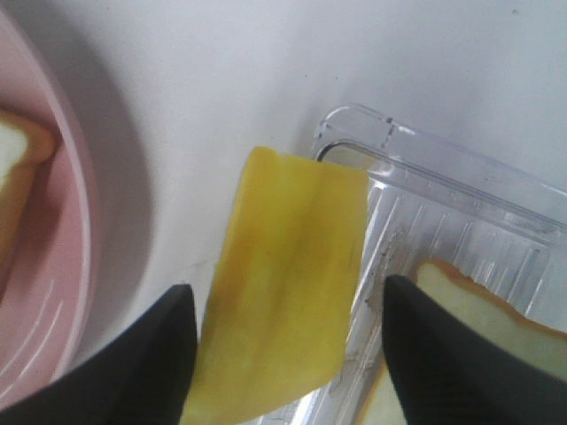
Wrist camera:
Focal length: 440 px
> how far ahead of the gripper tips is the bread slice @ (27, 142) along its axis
Around 4.2 cm.
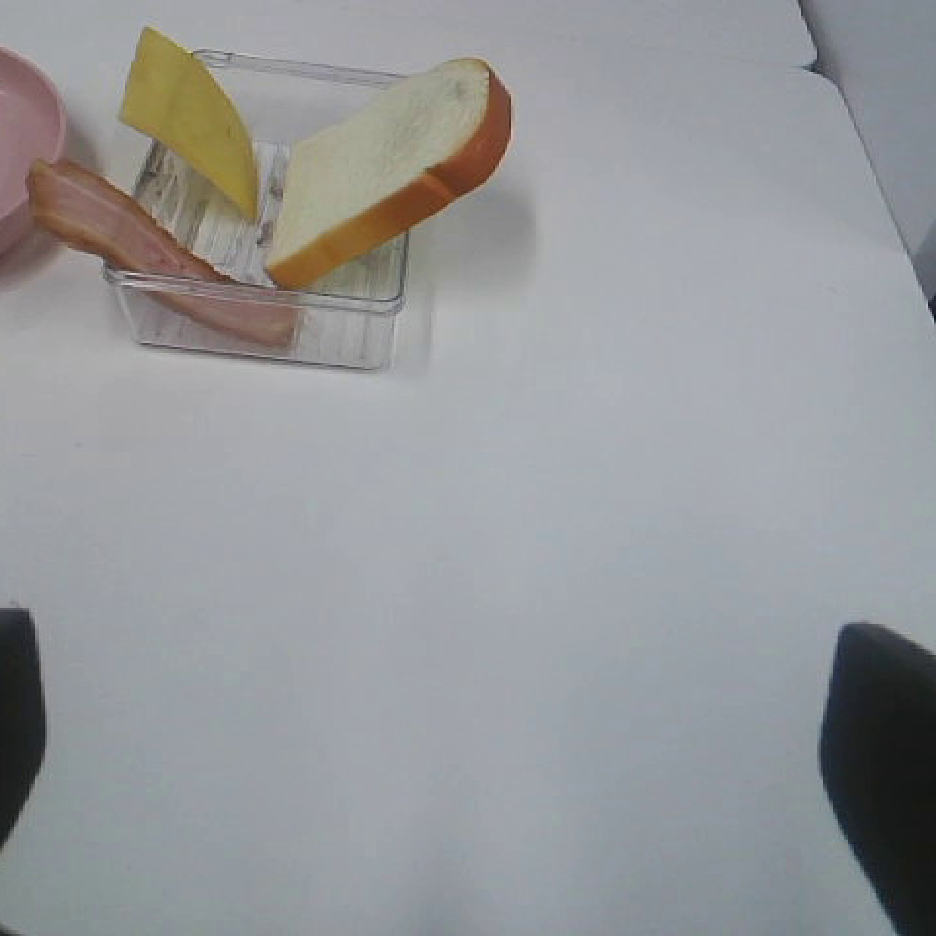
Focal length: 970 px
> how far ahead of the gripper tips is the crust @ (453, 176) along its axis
Around 33.8 cm.
